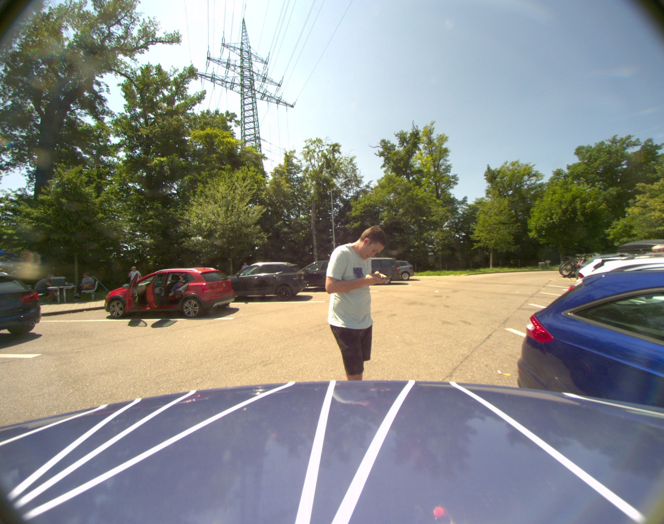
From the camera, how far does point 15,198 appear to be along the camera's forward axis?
1821 cm

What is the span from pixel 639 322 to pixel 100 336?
8.91 metres

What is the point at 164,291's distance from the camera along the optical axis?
711 cm

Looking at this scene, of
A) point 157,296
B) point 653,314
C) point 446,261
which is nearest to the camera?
point 653,314

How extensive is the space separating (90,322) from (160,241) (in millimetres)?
15230

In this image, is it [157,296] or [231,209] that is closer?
[157,296]

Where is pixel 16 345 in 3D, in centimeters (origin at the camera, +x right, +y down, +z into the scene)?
(-726, 184, 535)

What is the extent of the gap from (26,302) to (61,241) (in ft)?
27.1

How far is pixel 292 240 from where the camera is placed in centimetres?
2518

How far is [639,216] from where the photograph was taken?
15.2 m

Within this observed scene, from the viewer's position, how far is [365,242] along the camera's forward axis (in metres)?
27.0

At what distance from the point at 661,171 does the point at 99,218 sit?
31906 mm

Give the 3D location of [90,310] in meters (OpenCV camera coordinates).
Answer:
(-9.19, 1.73, 8.82)

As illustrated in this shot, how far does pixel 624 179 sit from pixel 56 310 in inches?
3035

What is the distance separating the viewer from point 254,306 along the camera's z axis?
9.33 meters

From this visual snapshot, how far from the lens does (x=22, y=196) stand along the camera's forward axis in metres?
18.2

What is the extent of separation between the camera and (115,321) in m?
7.10

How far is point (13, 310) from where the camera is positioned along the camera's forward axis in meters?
5.19

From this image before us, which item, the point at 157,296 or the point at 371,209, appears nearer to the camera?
the point at 157,296

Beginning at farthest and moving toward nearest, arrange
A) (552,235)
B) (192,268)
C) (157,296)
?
(552,235) → (192,268) → (157,296)

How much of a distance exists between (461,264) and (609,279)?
35.3 meters

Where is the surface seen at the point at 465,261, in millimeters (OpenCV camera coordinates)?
(19764, -510, 34901)

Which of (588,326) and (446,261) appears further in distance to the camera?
(446,261)
